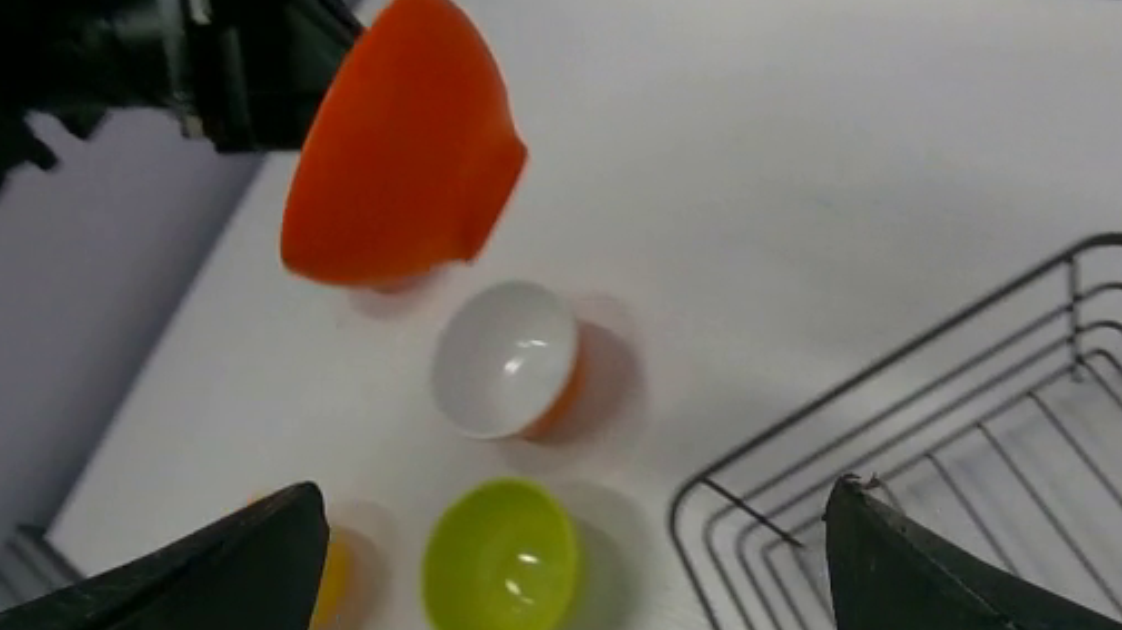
**Compared to 0.046 metres, is the white bowl @ [504, 366] wider?**
yes

**Nearer to camera: the rack @ [1091, 428], or the lime green bowl @ [504, 555]?**
rack

**Give me the depth of the white bowl @ [504, 366]. Report lengths in m. Round it. Digits only.**
0.64

**What's the spatial distance between the lime green bowl @ [504, 555] and the white bowl @ [504, 366]? Report lengths in m. Round it. Digits only.**
0.14

